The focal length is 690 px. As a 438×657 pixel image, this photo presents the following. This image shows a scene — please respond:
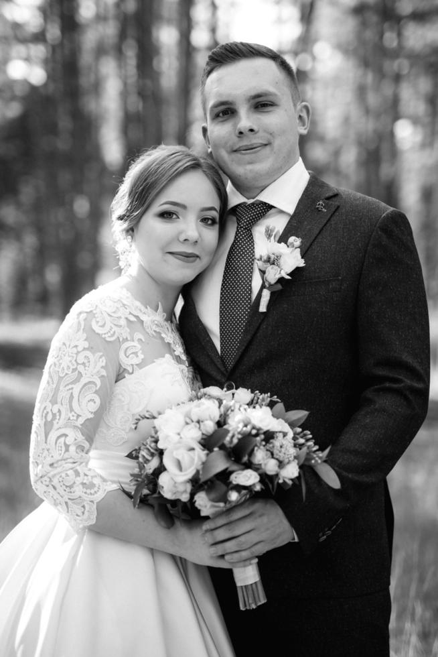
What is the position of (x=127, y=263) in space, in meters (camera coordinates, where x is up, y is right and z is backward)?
(0.31, -0.44, -3.33)

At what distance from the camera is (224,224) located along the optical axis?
3.28m

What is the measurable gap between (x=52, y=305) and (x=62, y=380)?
29.0 m

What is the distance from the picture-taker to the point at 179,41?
1146 centimetres

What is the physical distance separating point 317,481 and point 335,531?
0.42 meters

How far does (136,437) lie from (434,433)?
8166 millimetres

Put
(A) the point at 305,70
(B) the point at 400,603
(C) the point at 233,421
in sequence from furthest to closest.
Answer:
(A) the point at 305,70
(B) the point at 400,603
(C) the point at 233,421

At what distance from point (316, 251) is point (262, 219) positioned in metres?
0.39

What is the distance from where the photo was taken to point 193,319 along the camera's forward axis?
10.2 feet

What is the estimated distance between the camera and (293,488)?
2496 mm

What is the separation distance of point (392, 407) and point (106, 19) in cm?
1448

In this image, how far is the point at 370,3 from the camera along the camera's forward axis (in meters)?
14.2

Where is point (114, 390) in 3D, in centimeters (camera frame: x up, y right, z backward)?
(-25, -42, -279)

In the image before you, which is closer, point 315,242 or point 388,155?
point 315,242

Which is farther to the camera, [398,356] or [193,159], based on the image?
[193,159]

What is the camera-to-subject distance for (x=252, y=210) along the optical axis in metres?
3.12

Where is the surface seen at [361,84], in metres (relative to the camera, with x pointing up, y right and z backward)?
(5.61, 3.27, -15.84)

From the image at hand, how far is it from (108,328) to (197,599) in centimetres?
115

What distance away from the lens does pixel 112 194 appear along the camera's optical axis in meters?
23.5

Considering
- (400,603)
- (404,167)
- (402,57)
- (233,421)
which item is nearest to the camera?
(233,421)

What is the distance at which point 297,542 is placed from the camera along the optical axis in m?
2.63

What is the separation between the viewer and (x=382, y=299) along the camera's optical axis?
266cm

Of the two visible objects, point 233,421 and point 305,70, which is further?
point 305,70
